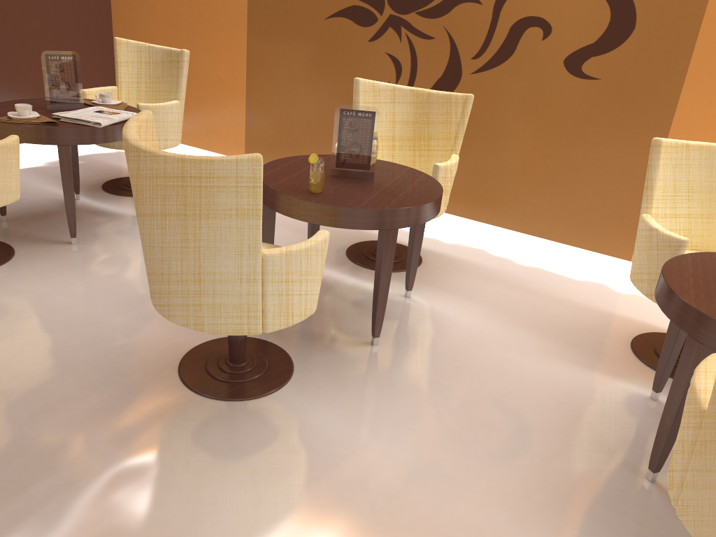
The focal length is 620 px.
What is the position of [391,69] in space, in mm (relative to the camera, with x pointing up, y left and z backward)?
(1379, -230, -4298)

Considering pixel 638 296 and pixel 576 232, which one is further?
pixel 576 232

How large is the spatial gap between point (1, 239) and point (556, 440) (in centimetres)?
316

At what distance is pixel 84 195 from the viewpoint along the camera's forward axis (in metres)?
4.36

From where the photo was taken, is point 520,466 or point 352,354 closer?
point 520,466

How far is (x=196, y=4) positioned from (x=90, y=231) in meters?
2.24

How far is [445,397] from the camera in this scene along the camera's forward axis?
8.39ft

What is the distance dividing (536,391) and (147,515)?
63.8 inches

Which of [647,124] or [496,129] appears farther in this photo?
[496,129]

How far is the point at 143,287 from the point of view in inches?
126

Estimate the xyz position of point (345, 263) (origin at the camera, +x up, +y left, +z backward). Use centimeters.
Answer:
(3, 8, -370)

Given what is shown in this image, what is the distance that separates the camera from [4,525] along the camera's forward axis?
179cm

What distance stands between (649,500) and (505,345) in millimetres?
1007

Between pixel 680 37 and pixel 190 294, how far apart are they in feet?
9.80

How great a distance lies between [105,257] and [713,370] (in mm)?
3002

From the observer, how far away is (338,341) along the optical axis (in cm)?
288

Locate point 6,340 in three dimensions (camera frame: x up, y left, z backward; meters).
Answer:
(-0.31, 1.50, -2.64)

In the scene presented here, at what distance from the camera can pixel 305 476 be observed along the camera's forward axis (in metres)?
2.07

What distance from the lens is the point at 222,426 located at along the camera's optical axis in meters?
2.26

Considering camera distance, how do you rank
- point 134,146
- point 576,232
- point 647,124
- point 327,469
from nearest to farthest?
point 134,146 < point 327,469 < point 647,124 < point 576,232

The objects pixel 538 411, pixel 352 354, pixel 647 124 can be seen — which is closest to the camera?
pixel 538 411

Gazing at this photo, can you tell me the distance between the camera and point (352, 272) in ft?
11.8

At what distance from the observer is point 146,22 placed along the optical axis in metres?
5.28
